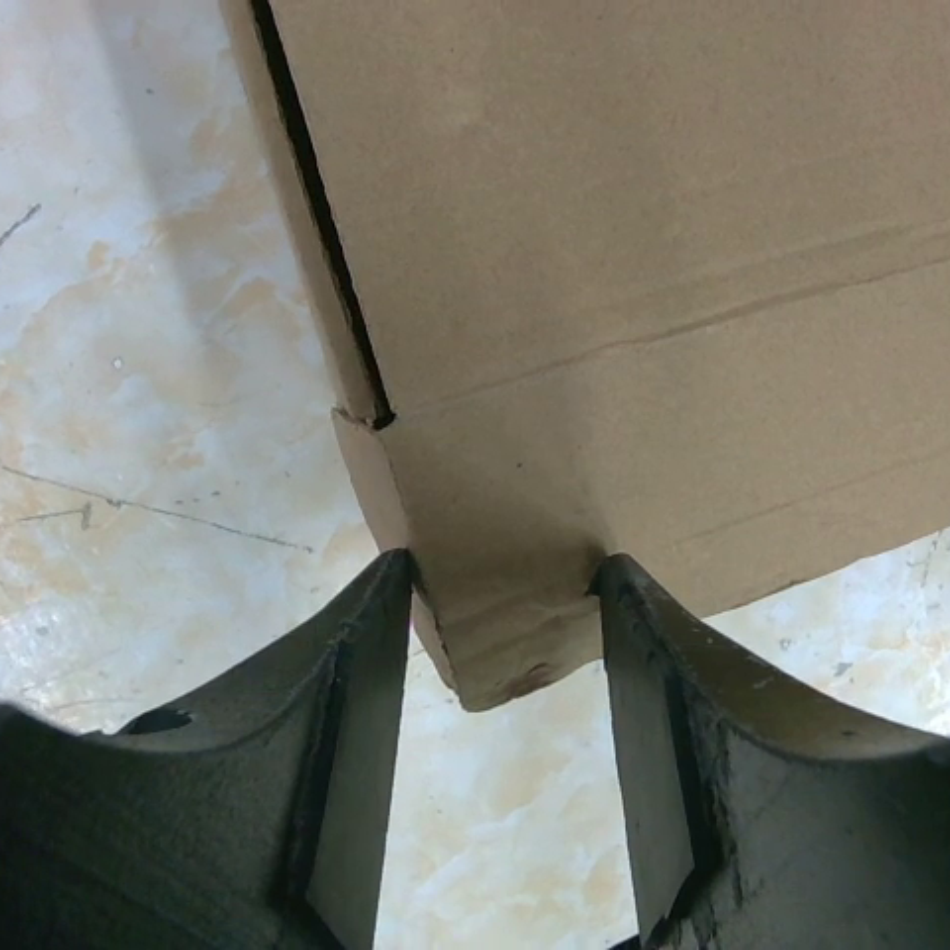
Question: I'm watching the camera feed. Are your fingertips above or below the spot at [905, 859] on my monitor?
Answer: Above.

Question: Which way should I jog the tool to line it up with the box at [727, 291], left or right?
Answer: Right.

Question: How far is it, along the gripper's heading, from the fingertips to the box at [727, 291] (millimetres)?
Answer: Roughly 40 mm.

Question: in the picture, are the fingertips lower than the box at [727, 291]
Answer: Yes.

